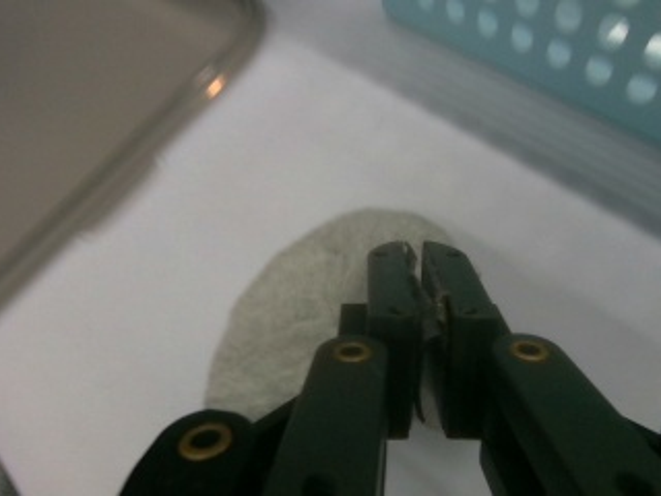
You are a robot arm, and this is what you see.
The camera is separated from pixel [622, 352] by 5in.
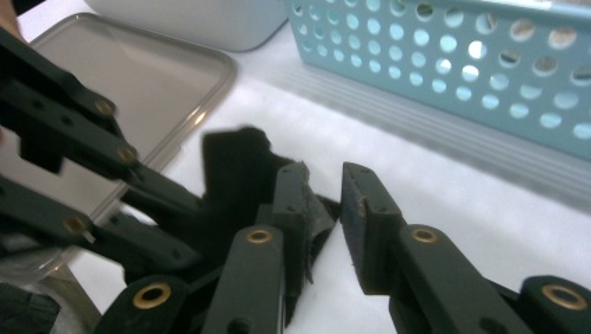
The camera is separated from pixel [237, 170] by 5in.
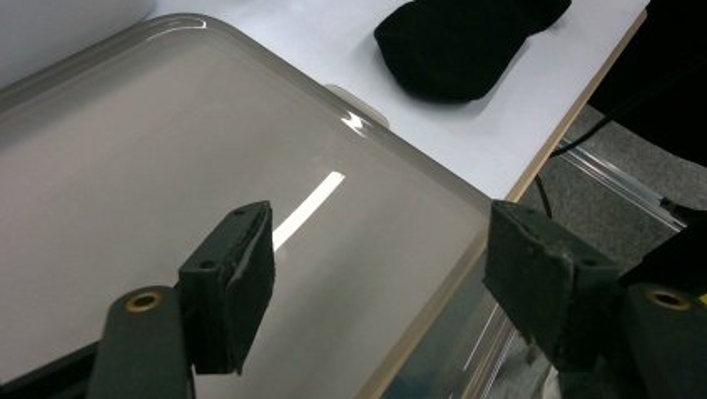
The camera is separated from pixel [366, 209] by 7in.
